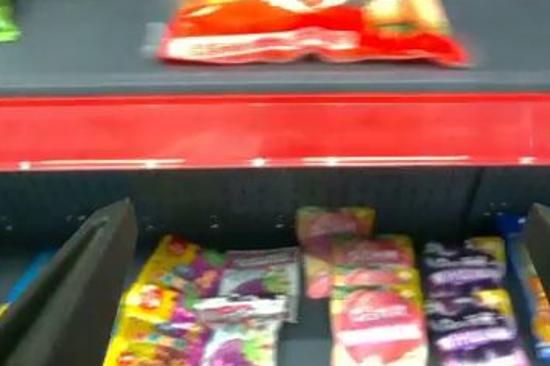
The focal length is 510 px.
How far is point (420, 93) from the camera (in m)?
0.279
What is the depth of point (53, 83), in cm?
28.3
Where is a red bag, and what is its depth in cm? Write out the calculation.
Position in the image: (271, 8)
Opposite edges: (180, 9), (443, 10)
Apparent size = √((443 − 180)² + (10 − 9)²) = 263 px
True size ≈ 15.4 cm
Depth = focal length × true size / apparent size = 510 × 15.4 / 263 = 29.9 cm
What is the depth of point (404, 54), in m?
0.289
